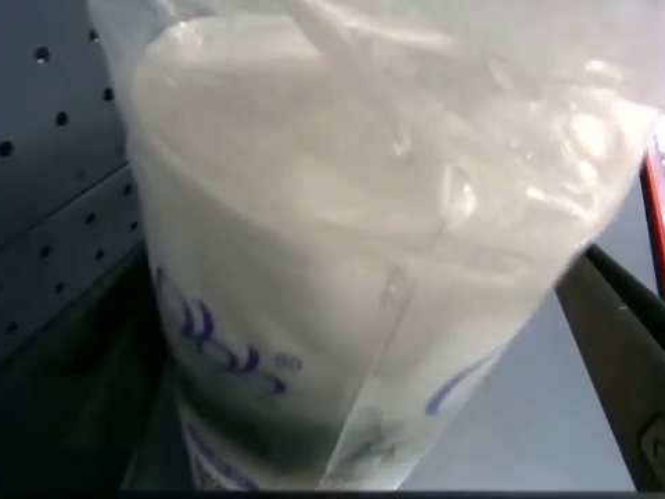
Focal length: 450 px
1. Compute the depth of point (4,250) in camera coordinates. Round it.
About 18 centimetres from the camera.
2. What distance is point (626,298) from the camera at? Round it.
It's roughly 9 centimetres from the lens.
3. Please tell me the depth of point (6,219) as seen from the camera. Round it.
It's roughly 18 centimetres from the lens.
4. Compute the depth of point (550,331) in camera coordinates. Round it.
The camera is 24 centimetres from point (550,331).
